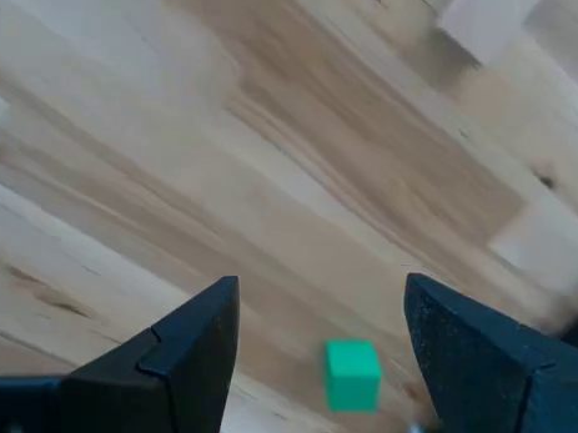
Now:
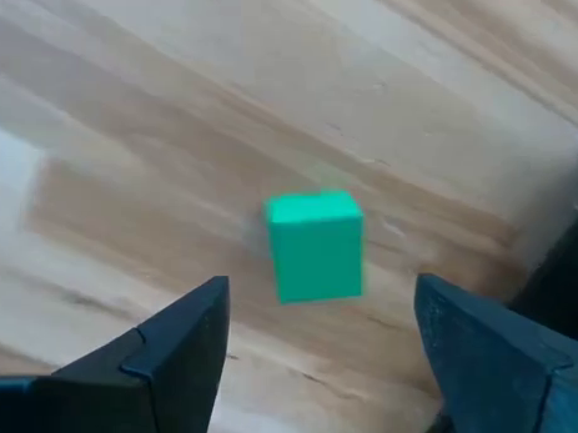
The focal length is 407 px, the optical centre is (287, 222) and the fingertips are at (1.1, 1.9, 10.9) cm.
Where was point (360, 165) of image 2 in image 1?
[380, 329]
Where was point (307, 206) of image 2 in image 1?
[349, 360]
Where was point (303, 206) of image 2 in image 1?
[347, 359]
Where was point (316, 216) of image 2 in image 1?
[355, 371]
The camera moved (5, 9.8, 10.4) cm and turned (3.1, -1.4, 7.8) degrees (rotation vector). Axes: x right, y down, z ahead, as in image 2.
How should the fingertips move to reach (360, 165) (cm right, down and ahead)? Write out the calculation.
Match in image 1: (380, 329)
Lens distortion: small
Corrected for the turn = (380, 329) rotated by (-3.1, 1.4, -7.8) degrees = (408, 339)
Parallax in y = 339 - 165 = 174 px
Pixels from centre = 339 - 222 = 117 px
Depth = (focal length * move down - pixels from centre * move ahead) / parallax = (407 * 9.8 - 117 * 10.4) / 174 = (3988.6 - 1216.8) / 174 = 2771.8 / 174 = 15.9 cm
Right of the camera = (x - centre x) * depth / focal length = (360 - 287) * 15.9 / 407 = 2.9 cm
Down from the camera = (y - centre y) * depth / focal length = (165 - 222) * 15.9 / 407 = -2.2 cm
From the fingertips = (right, down, depth) - fingertips = (2.9, -2.2, 15.9) - (1.1, 1.9, 10.9) = (1.8, -4.1, 5.0) cm
Between the fingers? no
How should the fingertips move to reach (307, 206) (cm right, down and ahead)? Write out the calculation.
Match in image 1: (349, 360)
Lens distortion: small
Corrected for the turn = (349, 360) rotated by (-3.1, 1.4, -7.8) degrees = (381, 375)
Parallax in y = 375 - 206 = 169 px
Pixels from centre = 375 - 222 = 153 px
Depth = (focal length * move down - pixels from centre * move ahead) / parallax = (407 * 9.8 - 153 * 10.4) / 169 = (3988.6 - 1591.2) / 169 = 2397.4 / 169 = 14.2 cm
Right of the camera = (x - centre x) * depth / focal length = (307 - 287) * 14.2 / 407 = 0.7 cm
Down from the camera = (y - centre y) * depth / focal length = (206 - 222) * 14.2 / 407 = -0.6 cm
From the fingertips = (right, down, depth) - fingertips = (0.7, -0.6, 14.2) - (1.1, 1.9, 10.9) = (-0.4, -2.5, 3.3) cm
Between the fingers? no
